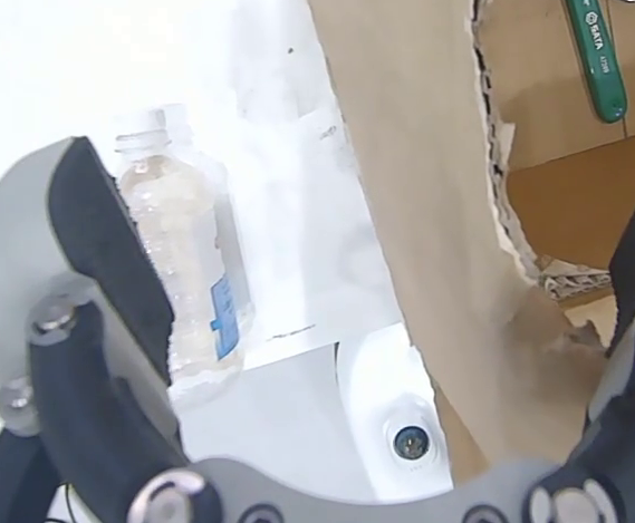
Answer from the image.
How far is pixel x=205, y=468 from me, looking through this camera?
(A) 4 in (B) 9 in (C) 6 in (D) 3 in
Answer: (D)
Pixel x=323, y=244 — depth?
(A) 15 in (B) 22 in
Answer: (A)
Find the depth of pixel x=99, y=427.
(A) 7 in (B) 5 in (C) 3 in (D) 11 in
Answer: (C)
